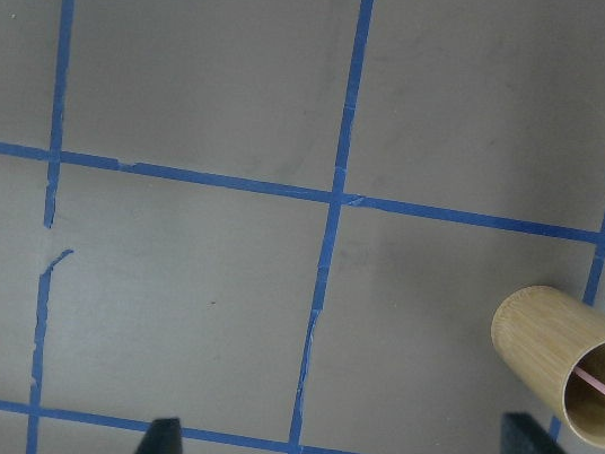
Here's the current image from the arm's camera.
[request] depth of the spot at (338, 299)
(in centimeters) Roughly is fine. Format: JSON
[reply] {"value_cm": 46}
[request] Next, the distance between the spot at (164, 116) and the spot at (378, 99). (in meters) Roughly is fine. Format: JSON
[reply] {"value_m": 0.18}
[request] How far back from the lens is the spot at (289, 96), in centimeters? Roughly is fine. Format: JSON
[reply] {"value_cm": 44}
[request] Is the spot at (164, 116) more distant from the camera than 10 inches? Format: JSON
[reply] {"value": true}
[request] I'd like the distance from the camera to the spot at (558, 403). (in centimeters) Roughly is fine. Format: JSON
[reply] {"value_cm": 35}
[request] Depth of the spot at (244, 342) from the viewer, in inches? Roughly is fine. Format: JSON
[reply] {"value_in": 18}
